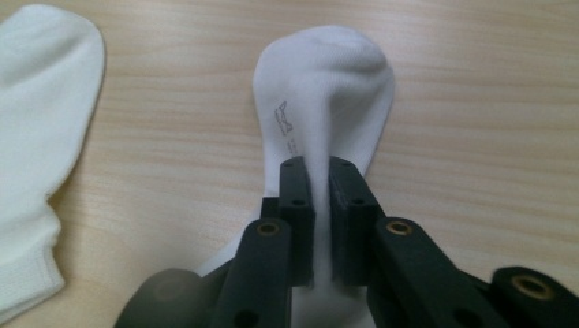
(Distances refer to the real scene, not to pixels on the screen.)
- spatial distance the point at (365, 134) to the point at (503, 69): 10.7 centimeters
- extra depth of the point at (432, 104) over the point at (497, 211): 2.4 centimeters
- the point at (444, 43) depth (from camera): 18.6 centimeters
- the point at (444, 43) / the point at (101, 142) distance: 21.5 centimeters
